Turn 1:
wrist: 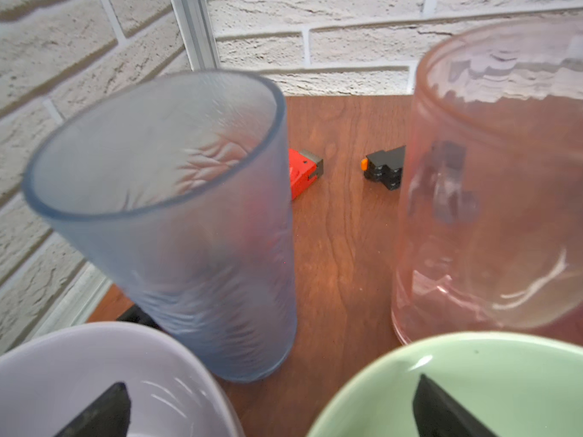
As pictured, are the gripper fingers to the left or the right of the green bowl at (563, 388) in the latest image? left
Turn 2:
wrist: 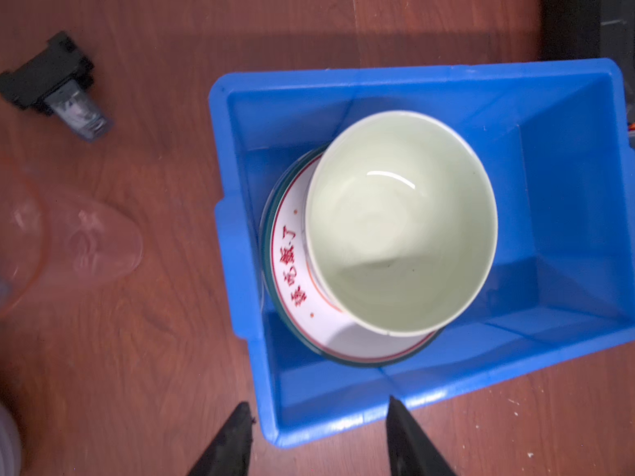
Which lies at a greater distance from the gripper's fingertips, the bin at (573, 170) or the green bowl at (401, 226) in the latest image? bin
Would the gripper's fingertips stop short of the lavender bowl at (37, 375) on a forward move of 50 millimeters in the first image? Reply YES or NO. NO
